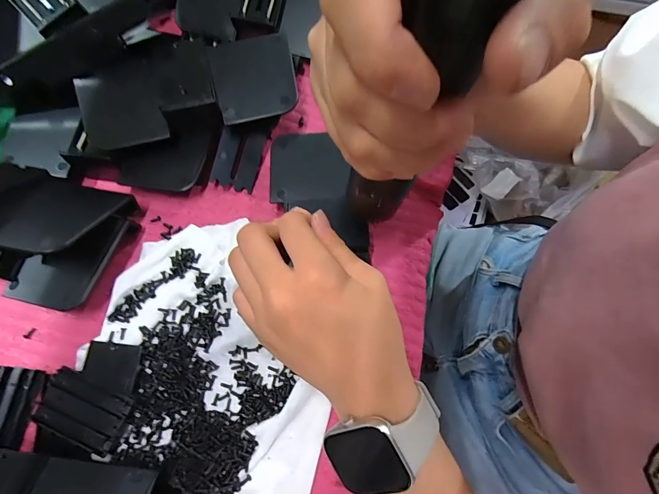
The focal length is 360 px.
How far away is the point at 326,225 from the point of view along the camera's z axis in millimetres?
228

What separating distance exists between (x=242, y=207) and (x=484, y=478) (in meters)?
0.398

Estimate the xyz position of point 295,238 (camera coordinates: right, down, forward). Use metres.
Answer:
(-0.019, -0.005, 0.200)

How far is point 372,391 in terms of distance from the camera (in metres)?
0.194

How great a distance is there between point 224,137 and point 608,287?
288 mm

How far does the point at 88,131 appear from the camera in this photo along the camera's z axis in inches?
10.33

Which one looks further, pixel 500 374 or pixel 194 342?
pixel 500 374

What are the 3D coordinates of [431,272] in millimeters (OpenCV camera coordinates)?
(138, 34, 490)

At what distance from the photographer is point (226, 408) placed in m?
0.237

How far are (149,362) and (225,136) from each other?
0.575 ft

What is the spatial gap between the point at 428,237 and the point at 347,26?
0.661 ft

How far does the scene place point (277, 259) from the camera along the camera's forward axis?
200 mm

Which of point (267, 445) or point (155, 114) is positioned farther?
point (155, 114)

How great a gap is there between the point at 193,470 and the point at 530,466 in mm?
335

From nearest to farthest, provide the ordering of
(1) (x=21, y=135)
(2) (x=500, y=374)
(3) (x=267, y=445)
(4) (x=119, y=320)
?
(3) (x=267, y=445), (4) (x=119, y=320), (1) (x=21, y=135), (2) (x=500, y=374)

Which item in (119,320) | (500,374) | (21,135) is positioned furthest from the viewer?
(500,374)

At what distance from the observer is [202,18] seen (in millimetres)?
331

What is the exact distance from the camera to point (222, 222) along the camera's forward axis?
11.02 inches

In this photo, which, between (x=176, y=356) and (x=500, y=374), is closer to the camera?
(x=176, y=356)

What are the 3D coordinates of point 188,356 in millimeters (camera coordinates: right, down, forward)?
(-96, 75, 245)

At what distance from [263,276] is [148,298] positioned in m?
0.116

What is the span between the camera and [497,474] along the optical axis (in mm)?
401

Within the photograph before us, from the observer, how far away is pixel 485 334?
392 millimetres
